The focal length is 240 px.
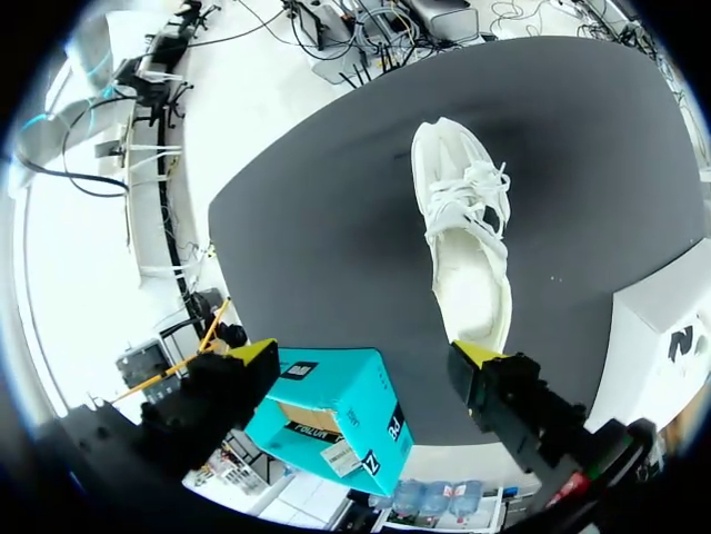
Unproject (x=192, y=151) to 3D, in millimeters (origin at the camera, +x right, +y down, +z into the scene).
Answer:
(-1780, -1160, 1797)

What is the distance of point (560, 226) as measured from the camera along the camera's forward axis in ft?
0.716

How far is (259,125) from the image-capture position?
1.321m

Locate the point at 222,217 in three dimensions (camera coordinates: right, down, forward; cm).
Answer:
(-33.9, -10.8, 49.6)

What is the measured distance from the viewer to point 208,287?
212.0 cm

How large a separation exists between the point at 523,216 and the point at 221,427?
1.089ft

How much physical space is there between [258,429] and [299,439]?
0.394ft

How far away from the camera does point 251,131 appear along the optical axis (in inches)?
53.69

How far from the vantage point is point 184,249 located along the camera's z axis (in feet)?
7.315

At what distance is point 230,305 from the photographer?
1963 millimetres

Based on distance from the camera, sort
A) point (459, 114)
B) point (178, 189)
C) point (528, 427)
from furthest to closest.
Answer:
point (178, 189) → point (459, 114) → point (528, 427)

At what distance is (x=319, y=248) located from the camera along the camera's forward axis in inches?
15.18

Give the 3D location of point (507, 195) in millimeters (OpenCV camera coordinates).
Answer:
(183, -83, 244)

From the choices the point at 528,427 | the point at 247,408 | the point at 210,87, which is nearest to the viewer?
the point at 528,427

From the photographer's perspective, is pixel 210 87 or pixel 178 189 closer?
pixel 210 87

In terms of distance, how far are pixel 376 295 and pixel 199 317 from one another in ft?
7.270

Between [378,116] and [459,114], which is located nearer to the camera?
[459,114]

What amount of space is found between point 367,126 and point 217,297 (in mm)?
2287

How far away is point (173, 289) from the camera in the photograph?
7.338ft

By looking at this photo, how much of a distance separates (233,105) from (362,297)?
199.7cm

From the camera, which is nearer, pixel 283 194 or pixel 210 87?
pixel 283 194

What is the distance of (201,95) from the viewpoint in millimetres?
1597

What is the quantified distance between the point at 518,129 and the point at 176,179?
322.9cm
